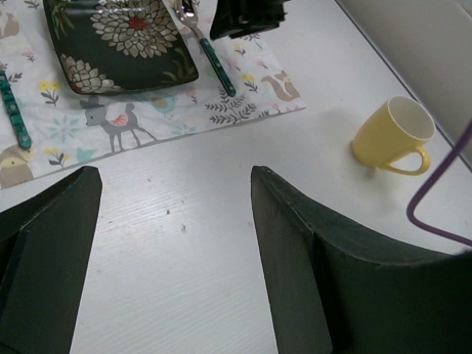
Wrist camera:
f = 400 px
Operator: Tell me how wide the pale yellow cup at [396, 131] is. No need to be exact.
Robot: about 9 centimeters
